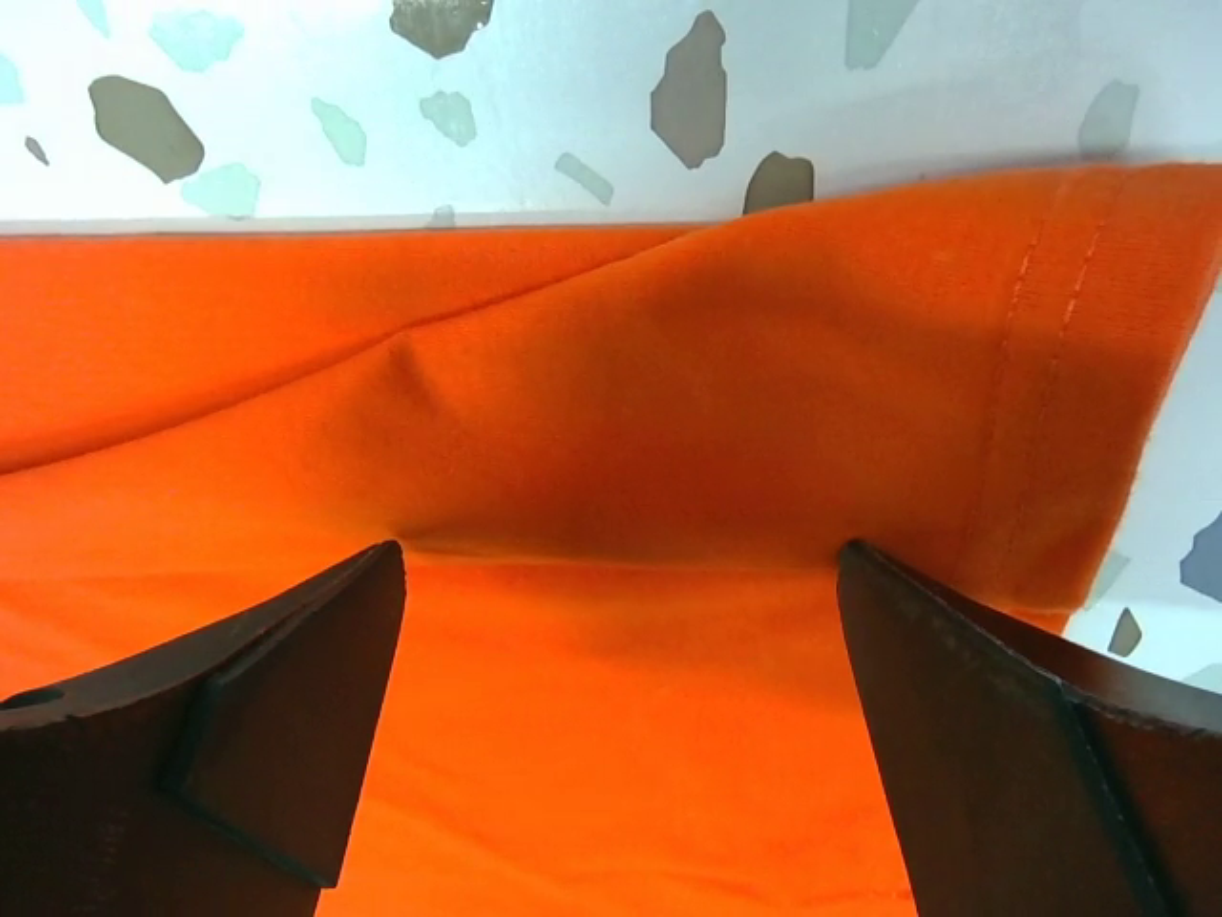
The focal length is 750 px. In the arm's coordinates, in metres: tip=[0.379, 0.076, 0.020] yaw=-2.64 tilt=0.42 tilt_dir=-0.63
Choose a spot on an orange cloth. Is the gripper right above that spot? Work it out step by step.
Orange cloth: at (621, 438)
Going straight down, the gripper lands at: (621, 553)
Offset right in the image ≈ 0.000 m
Offset up in the image ≈ 0.027 m
Image right, in the arm's axes = (cos(yaw), sin(yaw)) = (cos(-2.64), sin(-2.64)) = (-0.877, -0.481)
Image up, in the arm's axes = (-sin(yaw), cos(yaw)) = (0.481, -0.877)
Move = offset right × image right + offset up × image up = 0.000 × (-0.877, -0.481) + 0.027 × (0.481, -0.877) = (0.013, -0.024) m
Target = tip + move = (0.379, 0.076) + (0.013, -0.024) = (0.392, 0.052) m
Length of the move = √(0.013² + (-0.024)²) = 0.027 m
Lined up (within 0.02 m)? 0.027 ≥ 0.02, so no
